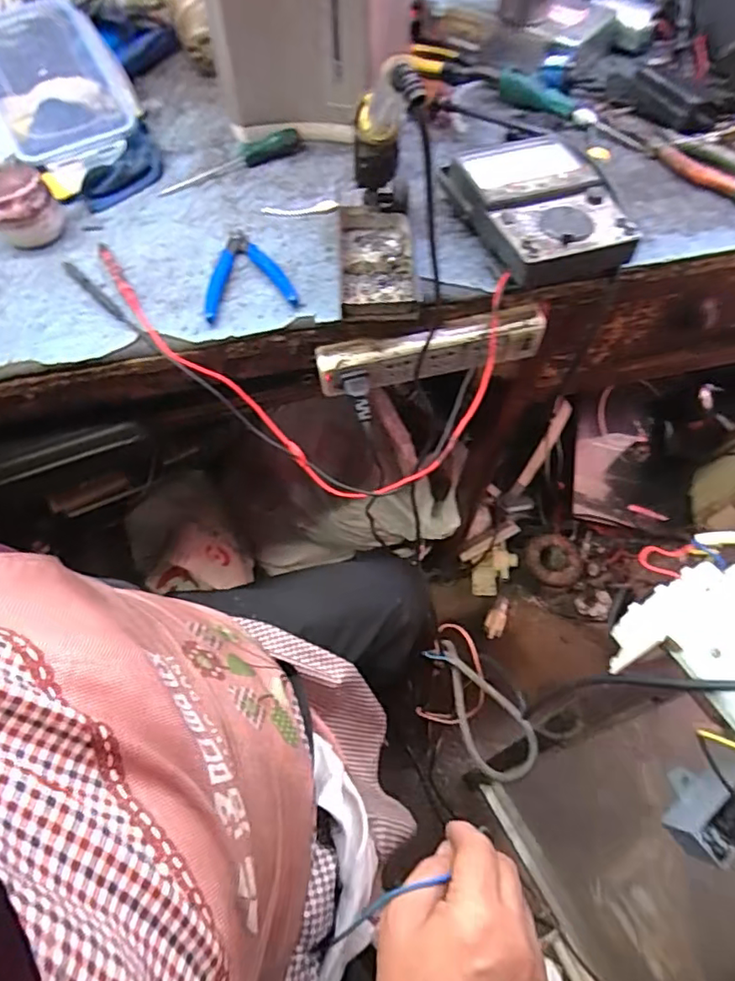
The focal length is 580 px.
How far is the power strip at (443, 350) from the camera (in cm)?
54.3
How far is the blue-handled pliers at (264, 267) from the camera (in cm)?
52.2
